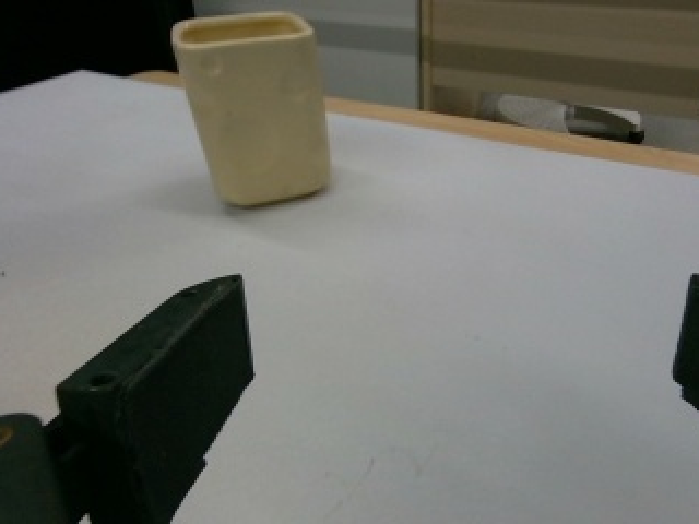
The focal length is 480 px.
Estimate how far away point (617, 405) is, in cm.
20.0
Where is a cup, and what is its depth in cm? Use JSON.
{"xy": [245, 55], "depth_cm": 26.9}
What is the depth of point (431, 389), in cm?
20.7
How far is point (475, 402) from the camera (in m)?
0.202
